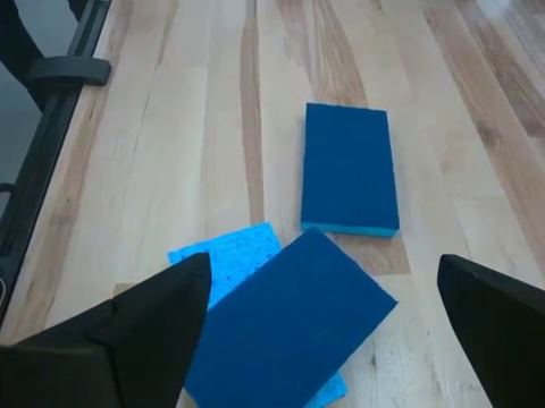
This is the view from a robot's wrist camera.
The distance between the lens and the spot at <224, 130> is 0.29 m.
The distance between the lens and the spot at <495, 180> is 0.27 m.
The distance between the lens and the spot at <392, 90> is 0.32 m.
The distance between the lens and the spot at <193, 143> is 0.28 m.
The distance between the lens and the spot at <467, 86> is 0.32 m.
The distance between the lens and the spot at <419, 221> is 0.25 m.
